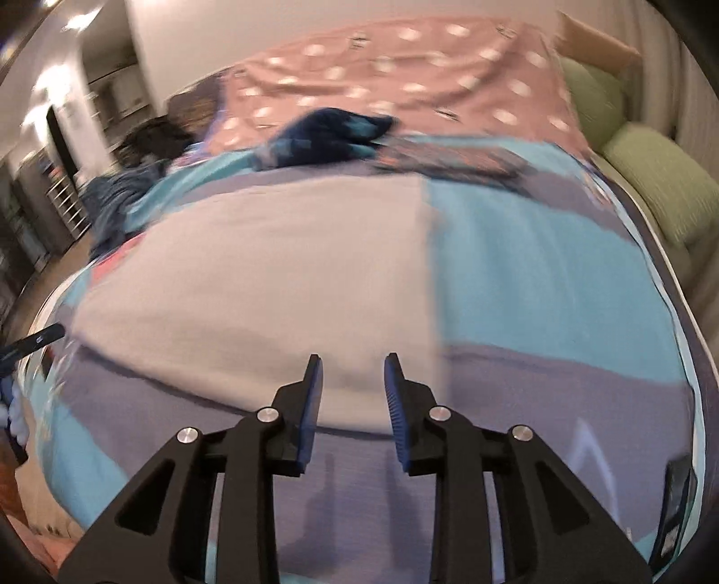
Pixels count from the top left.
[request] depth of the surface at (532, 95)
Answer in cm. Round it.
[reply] Looks like 62 centimeters.
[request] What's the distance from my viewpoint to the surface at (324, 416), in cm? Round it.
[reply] 15 centimeters, roughly.
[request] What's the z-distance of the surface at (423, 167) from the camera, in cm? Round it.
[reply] Close to 33 centimeters.
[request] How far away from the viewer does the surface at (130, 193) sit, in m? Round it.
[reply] Its depth is about 0.71 meters.
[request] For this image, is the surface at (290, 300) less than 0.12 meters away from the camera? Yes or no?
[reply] No
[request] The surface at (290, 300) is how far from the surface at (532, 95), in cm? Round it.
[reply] approx 103 centimeters
